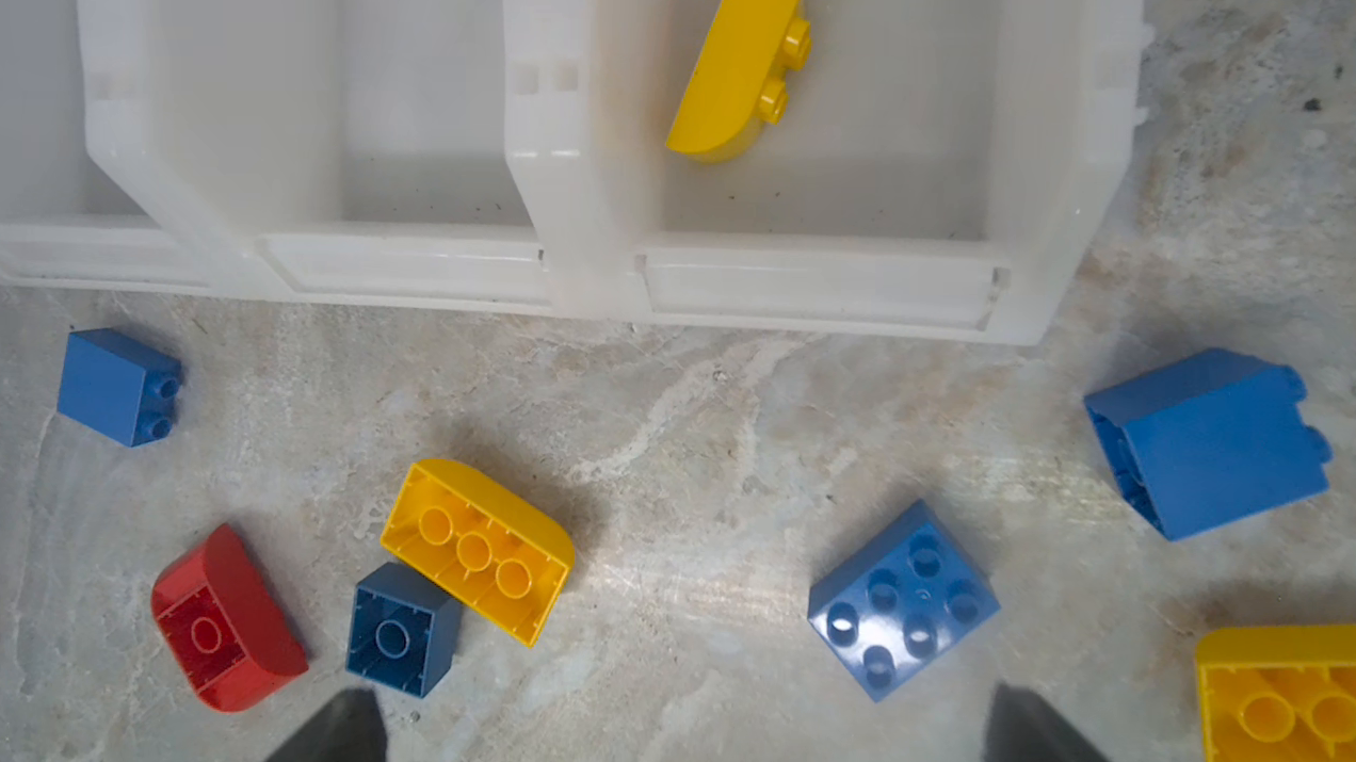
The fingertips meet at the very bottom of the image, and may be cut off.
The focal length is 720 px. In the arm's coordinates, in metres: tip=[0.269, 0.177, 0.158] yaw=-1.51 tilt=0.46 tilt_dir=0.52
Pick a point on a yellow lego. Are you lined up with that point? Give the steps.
Yellow lego: at (1325, 704)
Where the gripper would land: (800, 459)
Error right in the picture ≈ 0.145 m
Error up in the picture ≈ -0.051 m
Picture right, in the arm's axes = (cos(yaw), sin(yaw)) = (cos(-1.51), sin(-1.51)) = (0.061, -0.998)
Picture up, in the arm's axes = (-sin(yaw), cos(yaw)) = (0.998, 0.061)
Move = error right × picture right + error up × picture up = 0.145 × (0.061, -0.998) + (-0.051) × (0.998, 0.061) = (-0.042, -0.148) m
Goal = tip + move = (0.269, 0.177) + (-0.042, -0.148) = (0.227, 0.029) m
Length of the move = √((-0.042)² + (-0.148)²) = 0.154 m
Lined up (within 0.02 m)? 0.154 ≥ 0.02, so no
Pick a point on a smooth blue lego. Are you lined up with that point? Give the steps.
Smooth blue lego: at (1211, 447)
Where the gripper would land: (800, 459)
Error right in the picture ≈ 0.107 m
Error up in the picture ≈ 0.017 m
Picture right, in the arm's axes = (cos(yaw), sin(yaw)) = (cos(-1.51), sin(-1.51)) = (0.061, -0.998)
Picture up, in the arm's axes = (-sin(yaw), cos(yaw)) = (0.998, 0.061)
Move = error right × picture right + error up × picture up = 0.107 × (0.061, -0.998) + 0.017 × (0.998, 0.061) = (0.023, -0.106) m
Goal = tip + move = (0.269, 0.177) + (0.023, -0.106) = (0.292, 0.071) m
Length of the move = √(0.023² + (-0.106)²) = 0.108 m
Lined up (within 0.02 m)? 0.108 ≥ 0.02, so no
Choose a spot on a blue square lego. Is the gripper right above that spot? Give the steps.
Blue square lego: at (408, 616)
Where the gripper would land: (800, 459)
Error right in the picture ≈ -0.136 m
Error up in the picture ≈ -0.057 m
Picture right, in the arm's axes = (cos(yaw), sin(yaw)) = (cos(-1.51), sin(-1.51)) = (0.061, -0.998)
Picture up, in the arm's axes = (-sin(yaw), cos(yaw)) = (0.998, 0.061)
Move = error right × picture right + error up × picture up = -0.136 × (0.061, -0.998) + (-0.057) × (0.998, 0.061) = (-0.065, 0.132) m
Goal = tip + move = (0.269, 0.177) + (-0.065, 0.132) = (0.204, 0.309) m
Length of the move = √((-0.065)² + 0.132²) = 0.147 m
Lined up (within 0.02 m)? 0.147 ≥ 0.02, so no
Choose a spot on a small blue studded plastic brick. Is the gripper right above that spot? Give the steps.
Small blue studded plastic brick: at (124, 381)
Where the gripper would land: (800, 459)
Error right in the picture ≈ -0.255 m
Error up in the picture ≈ 0.018 m
Picture right, in the arm's axes = (cos(yaw), sin(yaw)) = (cos(-1.51), sin(-1.51)) = (0.061, -0.998)
Picture up, in the arm's axes = (-sin(yaw), cos(yaw)) = (0.998, 0.061)
Move = error right × picture right + error up × picture up = -0.255 × (0.061, -0.998) + 0.018 × (0.998, 0.061) = (0.002, 0.256) m
Goal = tip + move = (0.269, 0.177) + (0.002, 0.256) = (0.271, 0.433) m
Length of the move = √(0.002² + 0.256²) = 0.256 m
Lined up (within 0.02 m)? 0.256 ≥ 0.02, so no
